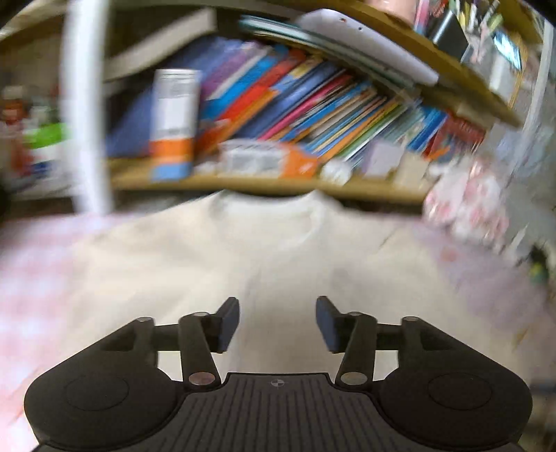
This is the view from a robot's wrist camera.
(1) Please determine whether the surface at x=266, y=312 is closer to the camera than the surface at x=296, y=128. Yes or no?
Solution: Yes.
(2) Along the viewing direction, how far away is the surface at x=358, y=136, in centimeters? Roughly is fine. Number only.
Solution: 44
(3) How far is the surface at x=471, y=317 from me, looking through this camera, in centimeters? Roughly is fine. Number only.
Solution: 29
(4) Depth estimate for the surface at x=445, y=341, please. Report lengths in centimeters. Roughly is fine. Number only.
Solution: 7
